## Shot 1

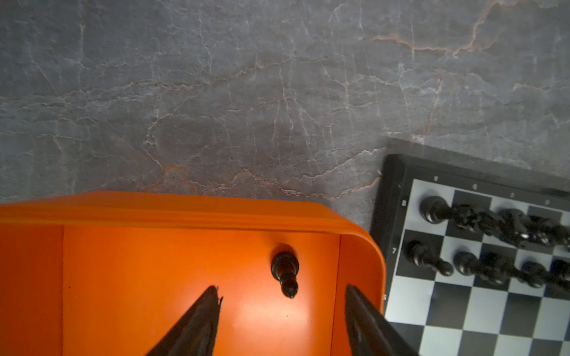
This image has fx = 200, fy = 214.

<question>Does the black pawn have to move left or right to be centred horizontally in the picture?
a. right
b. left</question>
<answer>b</answer>
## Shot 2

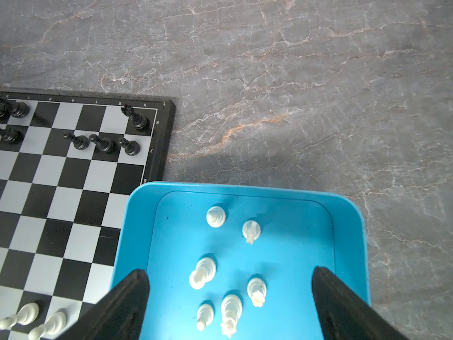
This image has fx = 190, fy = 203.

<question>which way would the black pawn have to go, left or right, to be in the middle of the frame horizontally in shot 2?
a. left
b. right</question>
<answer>b</answer>
